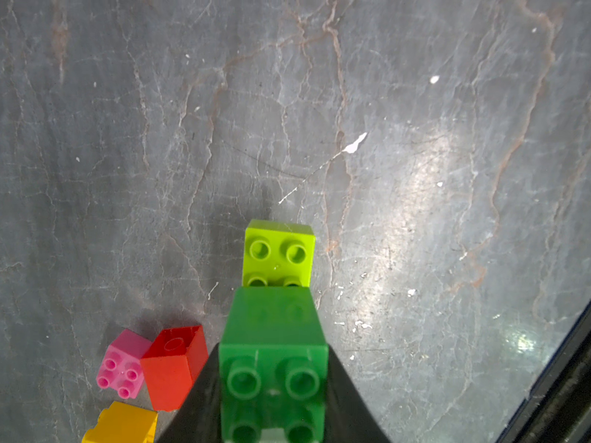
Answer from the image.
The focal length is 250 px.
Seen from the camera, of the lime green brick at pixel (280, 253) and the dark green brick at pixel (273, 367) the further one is the lime green brick.
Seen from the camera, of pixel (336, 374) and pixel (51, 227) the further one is pixel (51, 227).
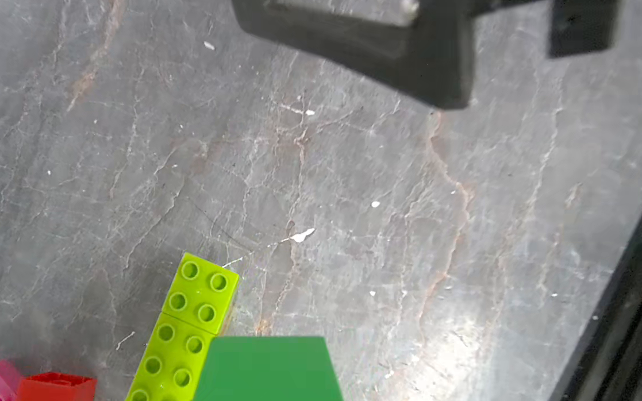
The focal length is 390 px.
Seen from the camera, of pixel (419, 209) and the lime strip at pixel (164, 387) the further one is pixel (419, 209).
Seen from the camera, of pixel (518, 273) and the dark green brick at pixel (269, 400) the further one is pixel (518, 273).
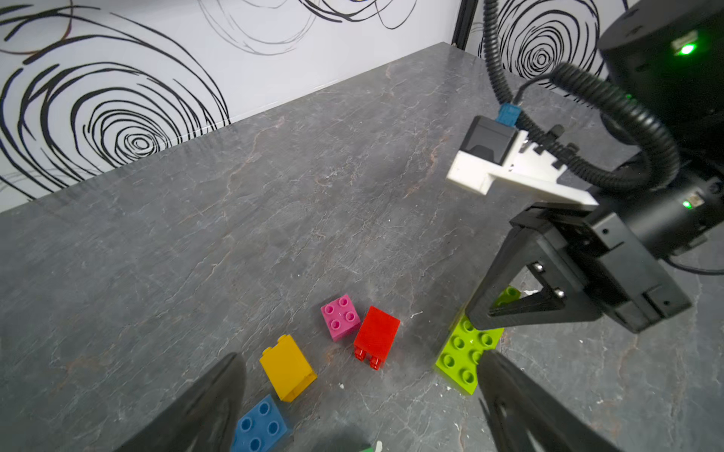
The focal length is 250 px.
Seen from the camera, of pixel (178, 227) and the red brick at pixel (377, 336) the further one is pixel (178, 227).
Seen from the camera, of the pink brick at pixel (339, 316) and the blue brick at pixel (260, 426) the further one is the pink brick.
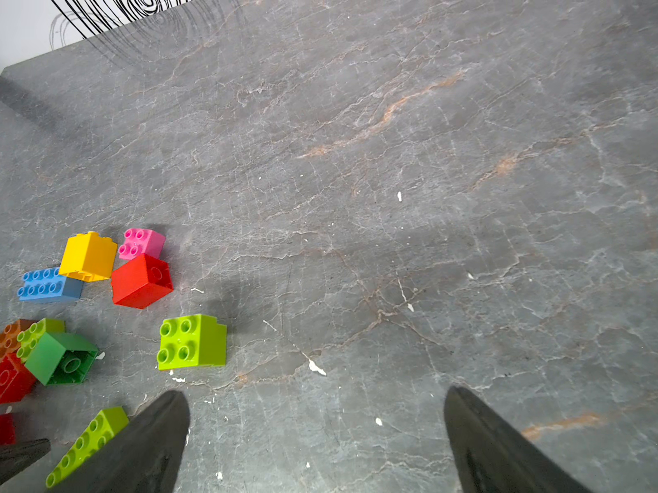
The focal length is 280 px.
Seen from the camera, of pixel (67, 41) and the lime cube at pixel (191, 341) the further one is pixel (67, 41).
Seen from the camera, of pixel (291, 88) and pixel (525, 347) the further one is pixel (291, 88).
